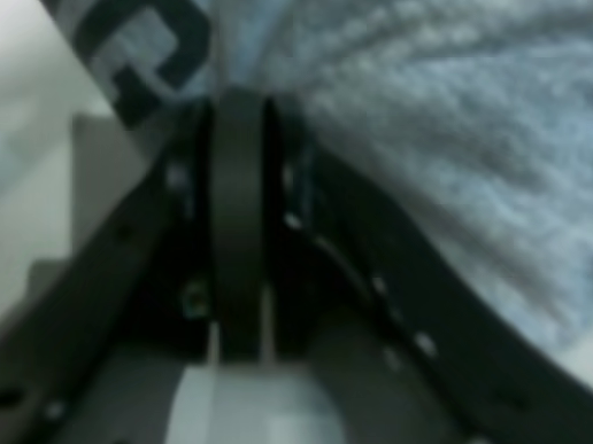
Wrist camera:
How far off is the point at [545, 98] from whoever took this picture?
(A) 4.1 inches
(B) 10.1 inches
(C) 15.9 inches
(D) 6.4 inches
(A) 4.1 inches
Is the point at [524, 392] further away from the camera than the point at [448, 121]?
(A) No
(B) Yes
(A) No
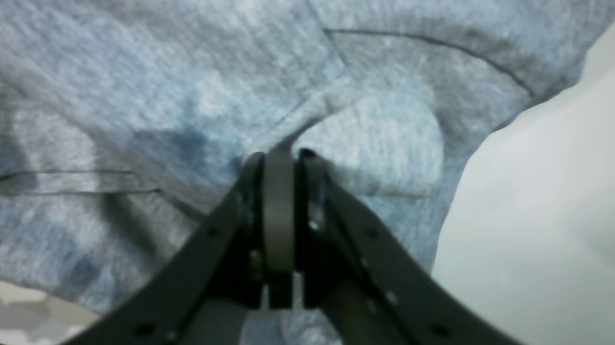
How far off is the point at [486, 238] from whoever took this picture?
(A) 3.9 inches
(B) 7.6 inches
(B) 7.6 inches
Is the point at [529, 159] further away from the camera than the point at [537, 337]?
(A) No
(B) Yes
(A) No
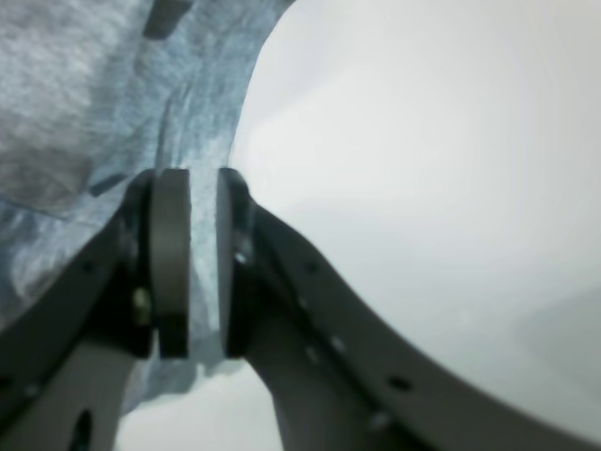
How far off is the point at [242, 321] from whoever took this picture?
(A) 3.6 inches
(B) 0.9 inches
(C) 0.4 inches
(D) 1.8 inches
(A) 3.6 inches
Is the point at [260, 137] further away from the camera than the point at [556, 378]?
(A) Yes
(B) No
(B) No
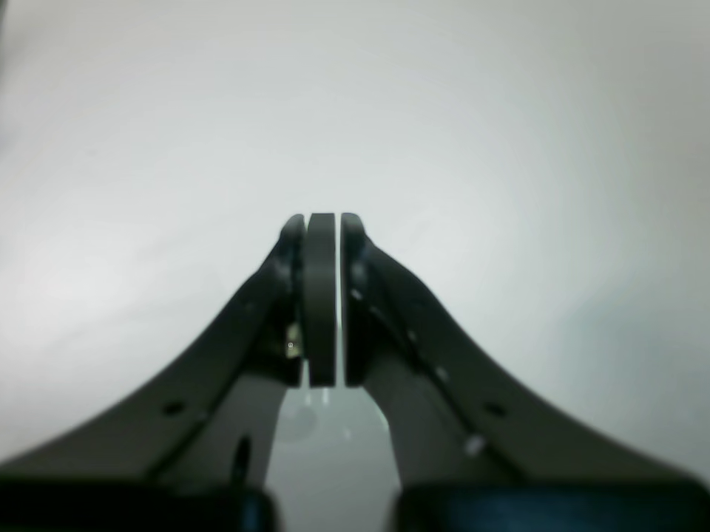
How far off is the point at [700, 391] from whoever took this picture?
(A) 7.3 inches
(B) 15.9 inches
(A) 7.3 inches
